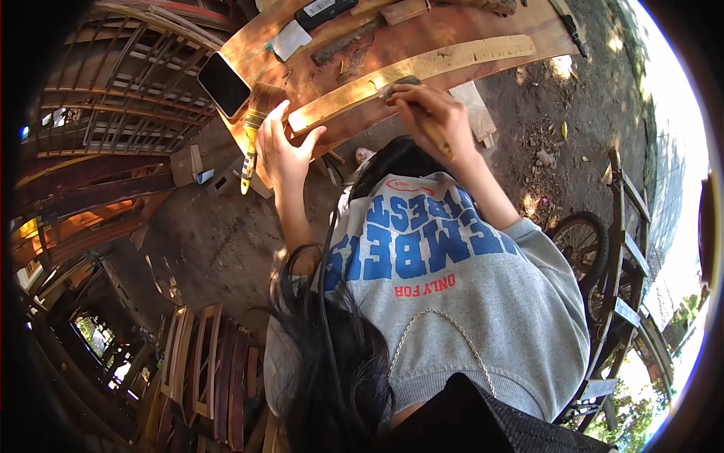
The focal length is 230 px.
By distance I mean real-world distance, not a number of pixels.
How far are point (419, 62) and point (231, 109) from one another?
1.123ft

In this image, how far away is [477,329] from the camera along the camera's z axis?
6.47 inches

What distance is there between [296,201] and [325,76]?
0.218 meters

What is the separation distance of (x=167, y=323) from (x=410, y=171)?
145.40 inches

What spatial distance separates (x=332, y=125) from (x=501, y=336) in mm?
380

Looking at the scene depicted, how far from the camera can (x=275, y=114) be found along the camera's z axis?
28.6 cm

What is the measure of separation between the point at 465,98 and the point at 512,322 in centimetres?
108.7

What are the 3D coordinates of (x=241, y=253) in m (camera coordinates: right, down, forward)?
(-0.929, 0.173, 1.553)

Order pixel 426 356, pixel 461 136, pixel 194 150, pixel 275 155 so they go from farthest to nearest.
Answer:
pixel 194 150 > pixel 275 155 > pixel 461 136 > pixel 426 356

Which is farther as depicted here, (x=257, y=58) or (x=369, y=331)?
(x=257, y=58)

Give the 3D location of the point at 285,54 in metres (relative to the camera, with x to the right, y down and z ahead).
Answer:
(-0.137, -0.301, 0.294)

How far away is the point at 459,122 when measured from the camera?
0.737 feet

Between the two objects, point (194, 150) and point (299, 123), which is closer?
point (299, 123)

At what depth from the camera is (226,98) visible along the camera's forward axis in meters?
0.328

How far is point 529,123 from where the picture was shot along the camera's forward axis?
1.005 metres

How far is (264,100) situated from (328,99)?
12.7 centimetres

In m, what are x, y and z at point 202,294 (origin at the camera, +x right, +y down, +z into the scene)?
(-1.721, 0.679, 1.930)

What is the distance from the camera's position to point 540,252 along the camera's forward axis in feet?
0.850

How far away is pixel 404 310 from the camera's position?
198 millimetres

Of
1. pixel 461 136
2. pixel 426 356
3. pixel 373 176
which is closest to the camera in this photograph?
pixel 426 356

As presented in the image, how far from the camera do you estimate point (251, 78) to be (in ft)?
1.054

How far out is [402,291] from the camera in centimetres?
21.3

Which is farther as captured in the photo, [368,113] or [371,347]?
[368,113]
